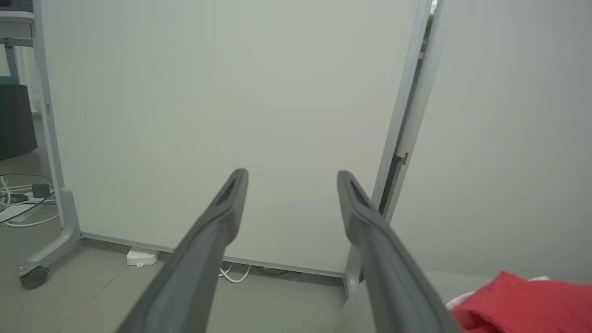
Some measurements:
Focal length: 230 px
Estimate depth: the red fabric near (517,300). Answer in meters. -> About 0.205 m from the camera.
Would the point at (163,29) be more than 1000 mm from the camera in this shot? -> No.
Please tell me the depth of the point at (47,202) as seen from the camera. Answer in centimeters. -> I'd estimate 100.7 cm.
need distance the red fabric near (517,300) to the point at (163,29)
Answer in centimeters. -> Approximately 79.9 cm.
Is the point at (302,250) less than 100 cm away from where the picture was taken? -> Yes.
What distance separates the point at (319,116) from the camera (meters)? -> Approximately 0.596 m.
